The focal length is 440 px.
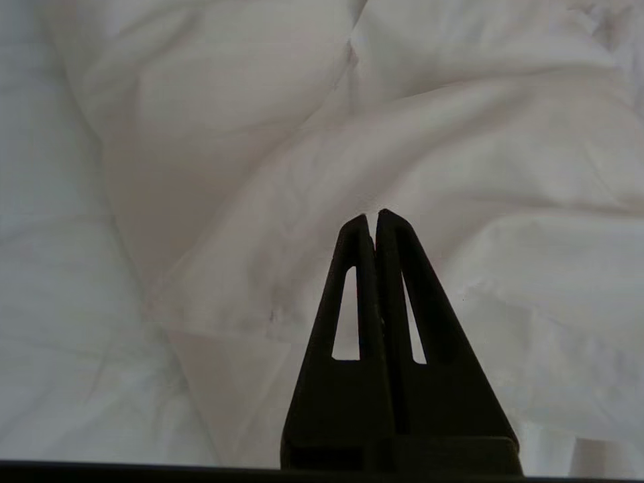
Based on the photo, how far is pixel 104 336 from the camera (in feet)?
0.78

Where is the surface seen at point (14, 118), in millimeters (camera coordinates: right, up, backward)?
(-167, 67, -241)

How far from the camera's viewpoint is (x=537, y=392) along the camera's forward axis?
0.22m

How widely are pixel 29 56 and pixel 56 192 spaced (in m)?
0.08

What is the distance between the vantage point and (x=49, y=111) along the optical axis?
0.824 ft

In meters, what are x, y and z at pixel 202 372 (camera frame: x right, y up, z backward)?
(-0.060, -0.066, -0.220)

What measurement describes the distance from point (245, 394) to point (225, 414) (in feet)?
0.05

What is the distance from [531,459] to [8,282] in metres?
0.30

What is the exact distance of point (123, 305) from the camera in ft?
0.81

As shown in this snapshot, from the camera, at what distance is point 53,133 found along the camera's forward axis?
24.9 cm

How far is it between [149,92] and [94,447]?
7.22 inches

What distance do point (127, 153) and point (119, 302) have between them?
8.3cm

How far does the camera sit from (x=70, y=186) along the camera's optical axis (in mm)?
247

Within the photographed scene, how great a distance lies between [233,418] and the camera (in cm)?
21.2

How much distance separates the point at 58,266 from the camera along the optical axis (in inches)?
9.24

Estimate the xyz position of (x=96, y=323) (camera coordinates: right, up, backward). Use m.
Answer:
(-0.122, -0.045, -0.238)

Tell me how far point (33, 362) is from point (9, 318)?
2.5cm

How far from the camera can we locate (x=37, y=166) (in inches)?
9.49
